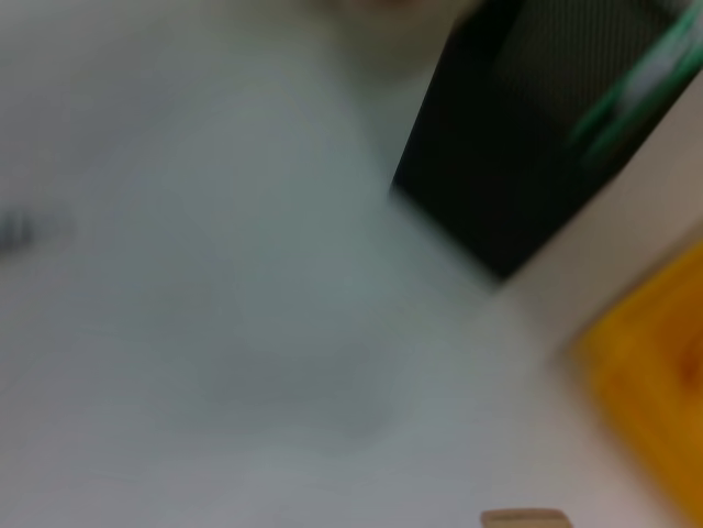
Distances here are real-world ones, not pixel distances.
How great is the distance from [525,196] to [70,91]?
8.46 inches

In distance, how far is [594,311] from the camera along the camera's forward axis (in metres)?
0.310

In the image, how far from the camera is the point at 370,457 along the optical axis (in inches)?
10.91

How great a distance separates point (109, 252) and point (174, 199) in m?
0.037

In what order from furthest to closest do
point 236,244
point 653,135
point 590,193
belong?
point 653,135 > point 236,244 > point 590,193

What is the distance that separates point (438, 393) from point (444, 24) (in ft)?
0.630

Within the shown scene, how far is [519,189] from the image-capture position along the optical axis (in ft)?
0.818

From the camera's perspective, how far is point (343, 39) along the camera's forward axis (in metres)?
0.341

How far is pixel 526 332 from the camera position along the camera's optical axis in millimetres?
304

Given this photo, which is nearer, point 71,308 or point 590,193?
point 590,193

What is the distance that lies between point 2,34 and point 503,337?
0.276 metres

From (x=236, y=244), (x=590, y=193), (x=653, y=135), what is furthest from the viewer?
(x=653, y=135)

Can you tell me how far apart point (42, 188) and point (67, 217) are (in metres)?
0.018

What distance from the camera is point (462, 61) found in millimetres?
219

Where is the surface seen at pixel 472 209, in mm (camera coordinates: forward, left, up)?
(283, -48, 24)

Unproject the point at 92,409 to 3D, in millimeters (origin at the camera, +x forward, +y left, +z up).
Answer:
(271, 108, -58)

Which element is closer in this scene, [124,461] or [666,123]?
[124,461]

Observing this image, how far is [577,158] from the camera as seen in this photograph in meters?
0.215

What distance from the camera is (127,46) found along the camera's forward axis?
1.067 ft

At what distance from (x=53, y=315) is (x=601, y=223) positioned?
0.253 metres

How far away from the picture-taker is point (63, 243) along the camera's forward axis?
0.958 ft

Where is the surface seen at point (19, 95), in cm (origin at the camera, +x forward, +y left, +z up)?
(31.1, 15.7, 7.9)
